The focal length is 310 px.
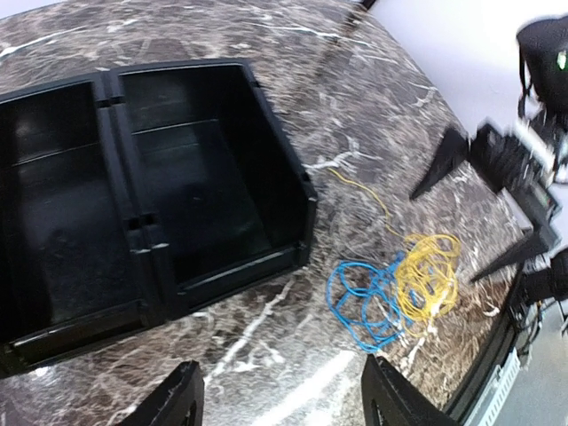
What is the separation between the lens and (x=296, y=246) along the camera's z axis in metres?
0.229

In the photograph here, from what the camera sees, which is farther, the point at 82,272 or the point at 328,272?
the point at 328,272

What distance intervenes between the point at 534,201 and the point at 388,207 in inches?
7.41

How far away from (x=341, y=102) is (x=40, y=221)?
38.3 cm

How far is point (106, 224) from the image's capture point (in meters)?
0.218

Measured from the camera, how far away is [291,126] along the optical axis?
1.115 feet

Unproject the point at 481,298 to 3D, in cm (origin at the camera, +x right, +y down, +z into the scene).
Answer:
(31.0, 12.8, 37.7)

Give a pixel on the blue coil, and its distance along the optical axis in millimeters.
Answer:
[359,297], 290 millimeters

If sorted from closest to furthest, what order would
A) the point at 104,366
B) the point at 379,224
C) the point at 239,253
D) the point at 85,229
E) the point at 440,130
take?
the point at 104,366
the point at 85,229
the point at 239,253
the point at 379,224
the point at 440,130

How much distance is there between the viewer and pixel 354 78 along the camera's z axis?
1.447 ft

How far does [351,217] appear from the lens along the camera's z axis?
325 mm

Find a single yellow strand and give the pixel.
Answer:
[371, 191]

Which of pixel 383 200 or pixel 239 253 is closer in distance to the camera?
pixel 239 253

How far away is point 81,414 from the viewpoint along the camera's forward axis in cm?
15.5

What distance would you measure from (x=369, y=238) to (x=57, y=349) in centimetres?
30.6

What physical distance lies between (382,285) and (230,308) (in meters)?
0.167

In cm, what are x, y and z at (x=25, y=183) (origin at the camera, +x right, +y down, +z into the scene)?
(-21.3, -2.6, 19.6)

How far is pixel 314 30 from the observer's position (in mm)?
460

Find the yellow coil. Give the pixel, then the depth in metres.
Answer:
(428, 277), 0.337 metres

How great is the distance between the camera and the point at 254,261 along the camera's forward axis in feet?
0.692
